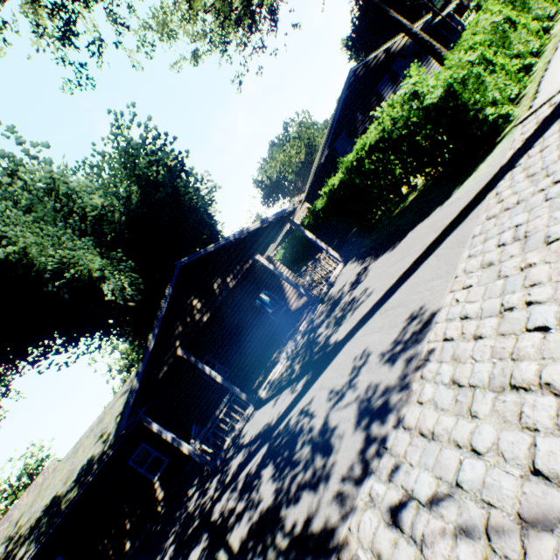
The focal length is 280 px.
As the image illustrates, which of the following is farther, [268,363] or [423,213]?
[268,363]

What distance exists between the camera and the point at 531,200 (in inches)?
181

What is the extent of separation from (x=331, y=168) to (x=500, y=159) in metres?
18.4

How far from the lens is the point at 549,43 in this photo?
891 centimetres

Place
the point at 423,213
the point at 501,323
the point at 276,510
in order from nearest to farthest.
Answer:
the point at 501,323, the point at 276,510, the point at 423,213

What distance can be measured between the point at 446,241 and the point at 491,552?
17.9 ft

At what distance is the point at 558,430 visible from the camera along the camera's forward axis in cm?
235

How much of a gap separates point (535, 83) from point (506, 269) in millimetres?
6997

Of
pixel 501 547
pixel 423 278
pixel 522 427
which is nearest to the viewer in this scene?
pixel 501 547

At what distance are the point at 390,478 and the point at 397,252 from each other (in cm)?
637

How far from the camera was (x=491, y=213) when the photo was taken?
17.8 feet

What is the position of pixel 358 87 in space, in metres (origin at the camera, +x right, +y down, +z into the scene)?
(5.77, -14.16, 20.64)

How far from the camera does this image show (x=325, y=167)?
80.3ft

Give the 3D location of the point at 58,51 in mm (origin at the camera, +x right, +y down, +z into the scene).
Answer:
(-11140, -11492, 14062)

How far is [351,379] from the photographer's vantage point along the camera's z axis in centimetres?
598

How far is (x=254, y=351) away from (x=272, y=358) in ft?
9.94

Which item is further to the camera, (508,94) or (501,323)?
(508,94)

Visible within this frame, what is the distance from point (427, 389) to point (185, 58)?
98.1ft

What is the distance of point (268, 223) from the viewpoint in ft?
42.7

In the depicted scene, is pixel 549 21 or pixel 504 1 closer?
pixel 504 1

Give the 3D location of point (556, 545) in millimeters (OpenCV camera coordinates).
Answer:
(1932, 1852, 1953)

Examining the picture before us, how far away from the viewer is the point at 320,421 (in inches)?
234

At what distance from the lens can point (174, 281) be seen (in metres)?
10.8
